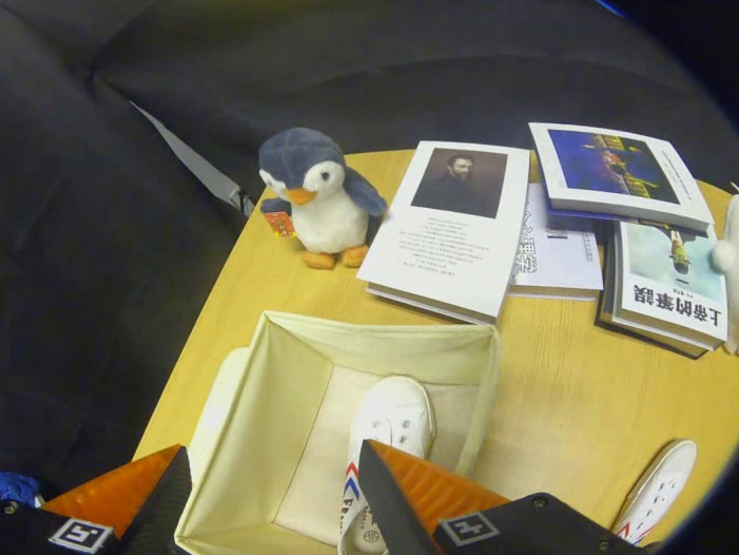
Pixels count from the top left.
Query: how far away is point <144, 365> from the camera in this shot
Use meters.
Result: Looks like 0.77 m.
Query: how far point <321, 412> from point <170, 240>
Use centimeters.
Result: The distance is about 71 cm.
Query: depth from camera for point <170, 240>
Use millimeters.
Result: Estimated at 807 mm.
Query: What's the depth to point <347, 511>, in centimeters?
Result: About 26 cm from the camera.
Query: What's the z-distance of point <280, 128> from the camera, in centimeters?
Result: That's 67 cm.
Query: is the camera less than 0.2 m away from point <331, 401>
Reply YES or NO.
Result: NO.
